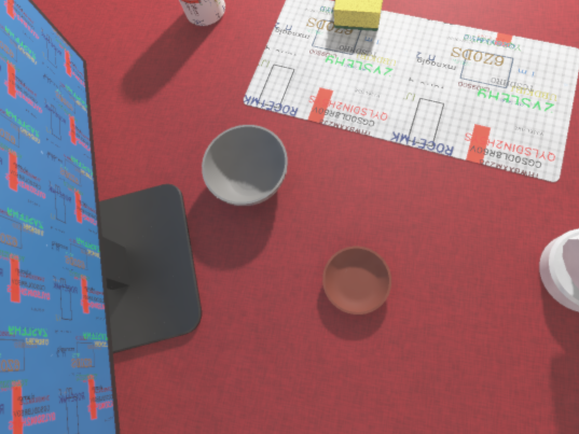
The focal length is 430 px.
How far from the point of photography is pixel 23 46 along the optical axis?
47.1 cm

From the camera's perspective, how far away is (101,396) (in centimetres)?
45.0

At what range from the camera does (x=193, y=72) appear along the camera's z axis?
2.321ft

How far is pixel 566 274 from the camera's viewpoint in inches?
20.11

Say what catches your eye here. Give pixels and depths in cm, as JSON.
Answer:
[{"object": "monitor", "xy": [45, 241], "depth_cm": 42.3}, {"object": "bowl", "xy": [245, 165], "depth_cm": 64.1}]

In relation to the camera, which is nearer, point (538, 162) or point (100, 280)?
point (100, 280)

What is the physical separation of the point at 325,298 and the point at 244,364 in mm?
133

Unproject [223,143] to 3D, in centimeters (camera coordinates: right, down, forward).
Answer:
(-9.5, -10.6, 62.4)

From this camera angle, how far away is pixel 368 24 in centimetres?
67.5

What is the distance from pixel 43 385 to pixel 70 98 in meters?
0.35

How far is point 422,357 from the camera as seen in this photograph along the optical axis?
536 millimetres

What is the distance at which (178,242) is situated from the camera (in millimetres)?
610

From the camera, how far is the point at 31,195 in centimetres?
42.0

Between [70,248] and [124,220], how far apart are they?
0.561ft

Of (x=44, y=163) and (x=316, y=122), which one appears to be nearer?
(x=44, y=163)

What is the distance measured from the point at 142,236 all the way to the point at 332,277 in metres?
0.28

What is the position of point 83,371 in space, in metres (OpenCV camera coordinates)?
(-0.201, 0.150, 0.431)
